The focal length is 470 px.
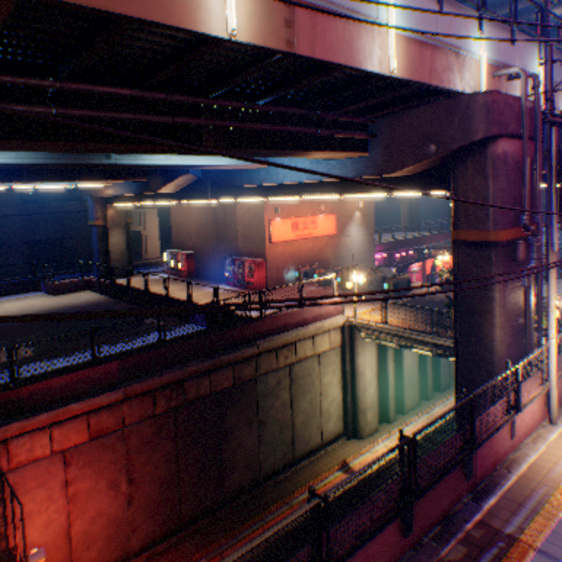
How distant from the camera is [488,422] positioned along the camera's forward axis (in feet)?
38.2

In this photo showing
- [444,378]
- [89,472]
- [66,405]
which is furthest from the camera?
[444,378]

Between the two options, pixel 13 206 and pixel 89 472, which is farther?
pixel 13 206

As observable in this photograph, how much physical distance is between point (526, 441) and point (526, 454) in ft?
1.97

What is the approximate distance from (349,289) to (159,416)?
16.4m

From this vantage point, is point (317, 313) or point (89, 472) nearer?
point (89, 472)

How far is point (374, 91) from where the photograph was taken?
1360 centimetres

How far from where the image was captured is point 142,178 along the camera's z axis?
92.2 feet

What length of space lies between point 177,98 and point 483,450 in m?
10.6

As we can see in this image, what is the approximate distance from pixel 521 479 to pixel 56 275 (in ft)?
140

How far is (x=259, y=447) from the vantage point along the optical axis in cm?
2126

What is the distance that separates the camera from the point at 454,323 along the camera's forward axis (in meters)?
17.0

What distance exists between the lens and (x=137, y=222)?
51176mm

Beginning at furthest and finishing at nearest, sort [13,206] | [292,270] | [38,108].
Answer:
[13,206] > [292,270] > [38,108]

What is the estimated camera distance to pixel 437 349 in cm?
2149

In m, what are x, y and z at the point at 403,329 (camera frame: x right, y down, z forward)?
(5.48, 2.01, 21.98)

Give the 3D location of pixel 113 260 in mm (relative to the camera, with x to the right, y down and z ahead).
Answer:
(-13821, -1852, 37563)

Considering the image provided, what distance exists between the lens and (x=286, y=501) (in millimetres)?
20493

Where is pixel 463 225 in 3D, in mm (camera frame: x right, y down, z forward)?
(5775, -1873, 15157)

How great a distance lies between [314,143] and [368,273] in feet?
52.1

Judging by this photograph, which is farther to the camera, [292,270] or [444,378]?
[292,270]

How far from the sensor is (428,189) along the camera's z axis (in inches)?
658

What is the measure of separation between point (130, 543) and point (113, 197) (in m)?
25.4
